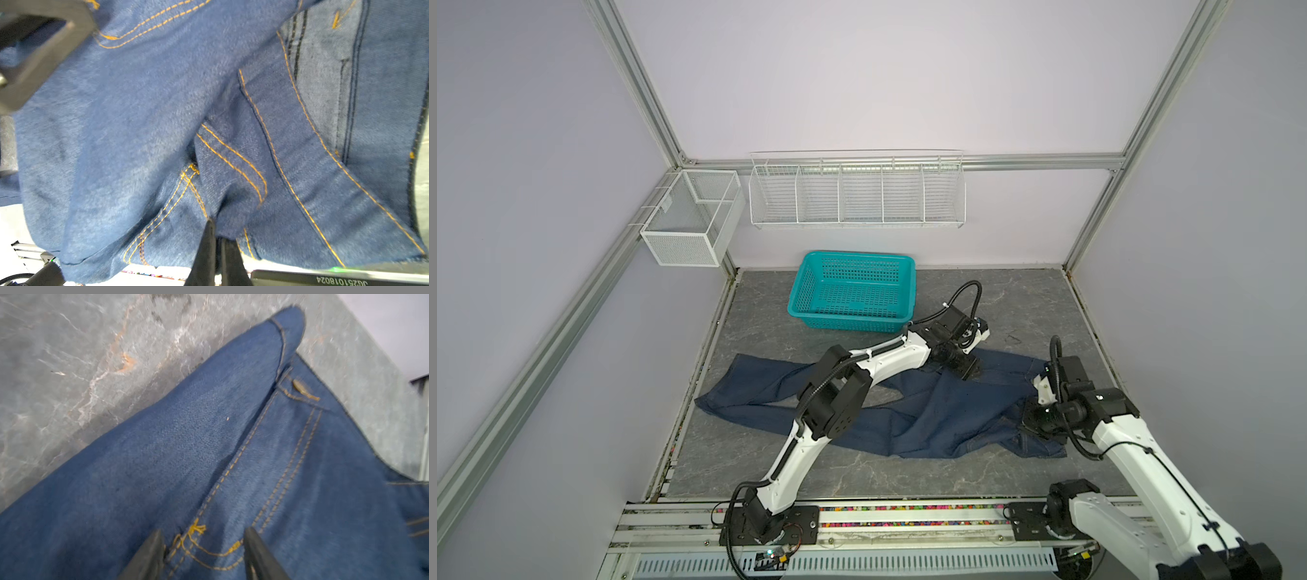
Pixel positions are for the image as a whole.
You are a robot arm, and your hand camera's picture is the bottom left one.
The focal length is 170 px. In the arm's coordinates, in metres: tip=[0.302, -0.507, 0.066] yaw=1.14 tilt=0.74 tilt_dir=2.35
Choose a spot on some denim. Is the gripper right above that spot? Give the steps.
Denim: pixel (164, 451)
Going straight down, the gripper lands at: (185, 529)
Gap right in the picture ~ -0.017 m
Gap up in the picture ~ 0.051 m
Picture right, in the arm's axes = (cos(yaw), sin(yaw)) = (cos(1.14), sin(1.14)) = (0.418, 0.909)
Picture up, in the arm's axes = (-sin(yaw), cos(yaw)) = (-0.909, 0.418)
Move = gap right * picture right + gap up * picture up = -0.017 * (0.418, 0.909) + 0.051 * (-0.909, 0.418) = (-0.053, 0.006) m
New position = tip + move = (0.302, -0.507) + (-0.053, 0.006) = (0.249, -0.501) m
Length of the move = sqrt((-0.053)**2 + 0.006**2) = 0.053 m
Lined up (within 0.02 m)? 0.053 >= 0.02, so no
